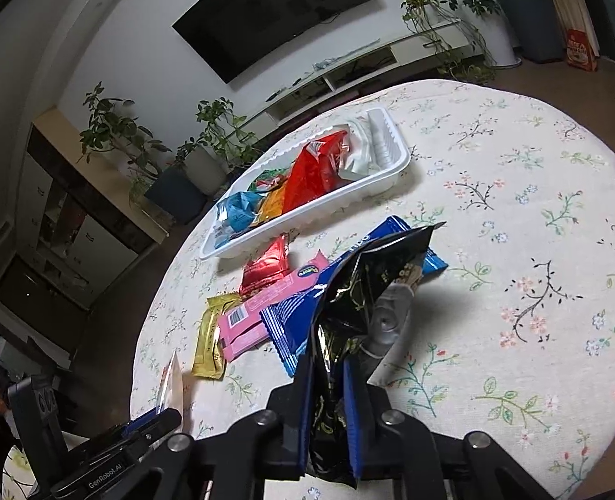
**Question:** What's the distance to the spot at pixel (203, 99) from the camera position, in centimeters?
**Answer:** 184.6 cm

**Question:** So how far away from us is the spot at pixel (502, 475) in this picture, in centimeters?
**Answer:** 4.0 cm

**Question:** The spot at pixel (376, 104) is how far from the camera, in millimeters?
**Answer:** 404 mm

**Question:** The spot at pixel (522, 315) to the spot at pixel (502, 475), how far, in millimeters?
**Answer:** 99 mm

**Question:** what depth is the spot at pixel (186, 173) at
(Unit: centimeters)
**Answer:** 206.0 cm

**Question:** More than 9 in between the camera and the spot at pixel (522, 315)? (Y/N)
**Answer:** N

